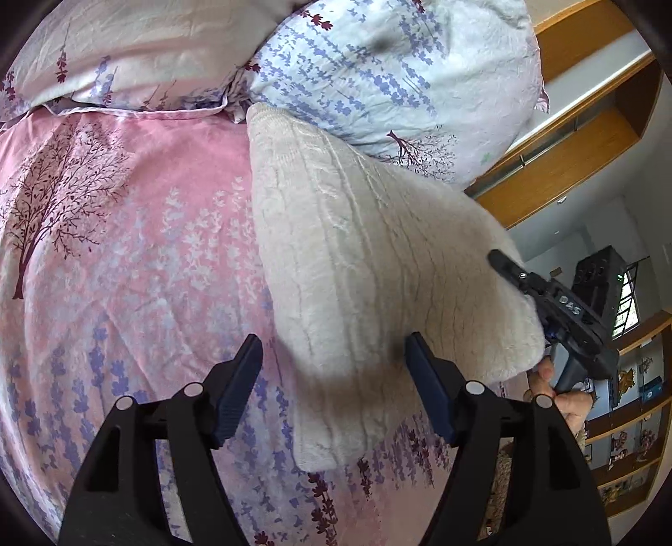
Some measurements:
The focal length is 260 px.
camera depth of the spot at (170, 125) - 5.8 in
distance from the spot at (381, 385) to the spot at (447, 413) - 1.9 in
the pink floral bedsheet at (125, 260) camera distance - 4.0 in
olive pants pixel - not in the image
